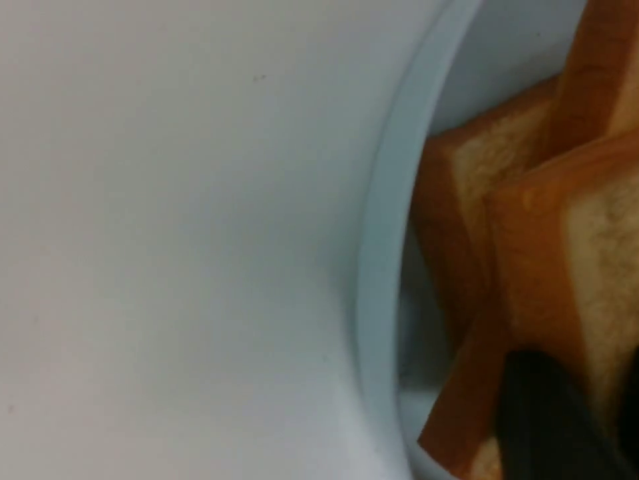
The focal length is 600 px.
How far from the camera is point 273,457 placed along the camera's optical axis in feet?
0.388

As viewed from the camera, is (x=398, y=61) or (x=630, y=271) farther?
(x=398, y=61)

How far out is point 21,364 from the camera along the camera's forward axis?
0.290 feet

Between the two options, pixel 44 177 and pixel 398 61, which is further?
pixel 398 61

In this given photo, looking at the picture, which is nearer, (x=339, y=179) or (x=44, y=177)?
(x=44, y=177)

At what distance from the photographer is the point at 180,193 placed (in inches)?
3.98

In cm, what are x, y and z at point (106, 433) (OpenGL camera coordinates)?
(-3.4, -3.0, -9.7)

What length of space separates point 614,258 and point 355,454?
6.9cm

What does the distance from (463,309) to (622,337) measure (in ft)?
0.105

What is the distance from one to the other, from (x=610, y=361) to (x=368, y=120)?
0.064 meters

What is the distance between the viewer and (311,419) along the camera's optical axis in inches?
4.82

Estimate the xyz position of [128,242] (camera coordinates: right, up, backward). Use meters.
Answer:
(-0.030, 0.000, -0.096)

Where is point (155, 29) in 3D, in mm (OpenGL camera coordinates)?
(-25, 33, -96)

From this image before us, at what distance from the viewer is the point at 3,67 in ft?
0.275

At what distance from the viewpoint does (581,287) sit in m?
0.088

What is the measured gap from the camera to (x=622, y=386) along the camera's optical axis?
10.2 cm

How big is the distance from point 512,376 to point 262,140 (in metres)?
0.061

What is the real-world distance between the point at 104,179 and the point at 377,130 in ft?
0.181

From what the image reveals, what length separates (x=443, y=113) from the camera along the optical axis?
117mm

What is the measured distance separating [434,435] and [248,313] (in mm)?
42

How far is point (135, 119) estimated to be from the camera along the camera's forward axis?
0.095 meters
